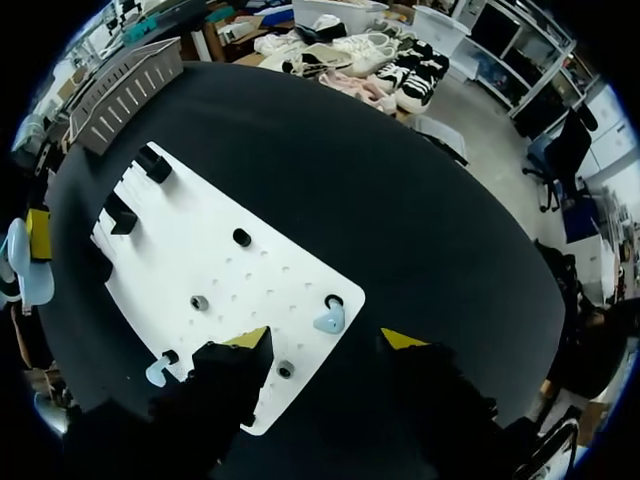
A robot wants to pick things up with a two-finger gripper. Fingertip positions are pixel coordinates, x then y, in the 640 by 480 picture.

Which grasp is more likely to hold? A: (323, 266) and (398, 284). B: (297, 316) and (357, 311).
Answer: B

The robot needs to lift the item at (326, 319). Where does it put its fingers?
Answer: [[300, 331], [354, 290]]

